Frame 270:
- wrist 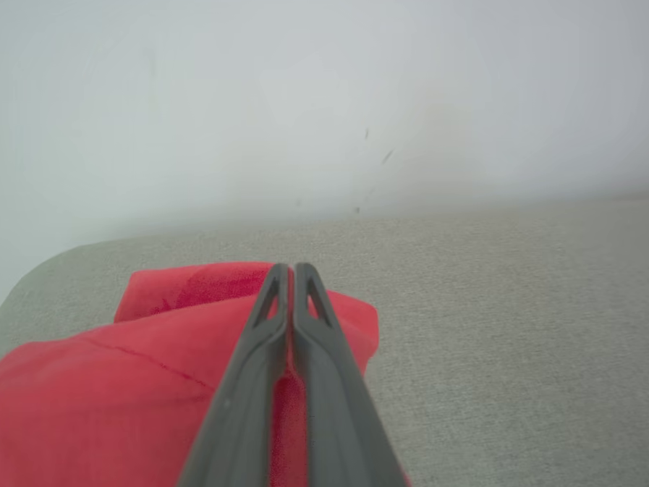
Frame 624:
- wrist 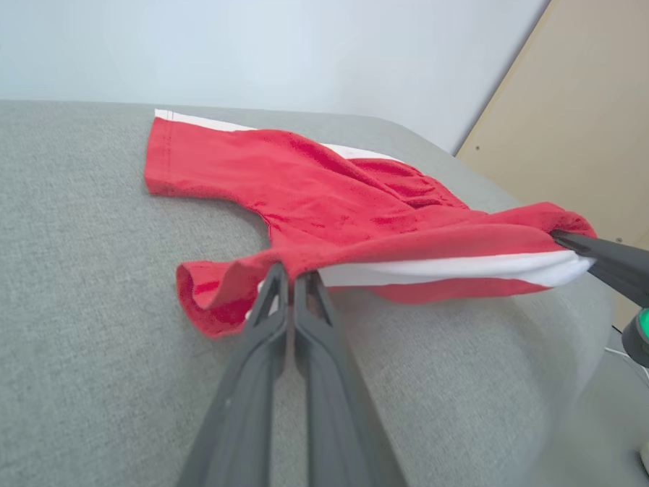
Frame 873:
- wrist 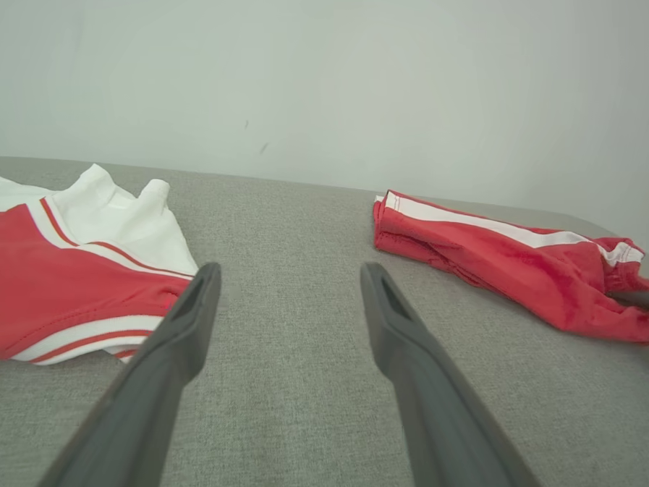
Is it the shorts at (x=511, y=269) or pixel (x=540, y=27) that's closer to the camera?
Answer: The shorts at (x=511, y=269)
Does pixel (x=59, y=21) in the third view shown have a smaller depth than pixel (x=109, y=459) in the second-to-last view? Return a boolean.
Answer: False
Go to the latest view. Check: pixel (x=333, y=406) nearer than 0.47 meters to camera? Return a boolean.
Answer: True
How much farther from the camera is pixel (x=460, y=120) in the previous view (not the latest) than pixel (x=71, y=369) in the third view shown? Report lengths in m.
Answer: 0.896 meters
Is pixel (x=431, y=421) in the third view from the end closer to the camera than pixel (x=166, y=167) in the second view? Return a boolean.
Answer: True
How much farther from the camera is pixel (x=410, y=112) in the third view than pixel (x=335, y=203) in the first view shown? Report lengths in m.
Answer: 0.135 meters
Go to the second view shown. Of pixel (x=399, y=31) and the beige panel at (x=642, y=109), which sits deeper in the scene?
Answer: The beige panel at (x=642, y=109)
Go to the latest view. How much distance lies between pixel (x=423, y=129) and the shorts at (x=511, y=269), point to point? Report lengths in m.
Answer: 0.361 meters
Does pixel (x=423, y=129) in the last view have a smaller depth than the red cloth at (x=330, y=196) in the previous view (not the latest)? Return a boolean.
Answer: False
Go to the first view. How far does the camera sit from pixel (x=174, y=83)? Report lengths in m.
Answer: 0.314 meters
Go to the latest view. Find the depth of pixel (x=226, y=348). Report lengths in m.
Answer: 0.205 meters
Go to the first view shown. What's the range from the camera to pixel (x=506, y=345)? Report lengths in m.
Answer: 0.272 meters
